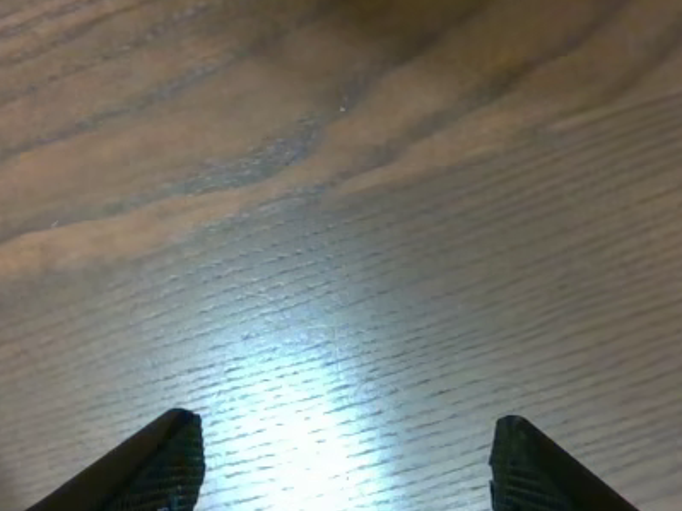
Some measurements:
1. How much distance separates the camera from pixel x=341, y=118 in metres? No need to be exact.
0.18m
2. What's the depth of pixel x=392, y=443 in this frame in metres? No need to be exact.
0.21m
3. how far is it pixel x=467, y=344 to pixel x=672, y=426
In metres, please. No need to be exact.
0.08m
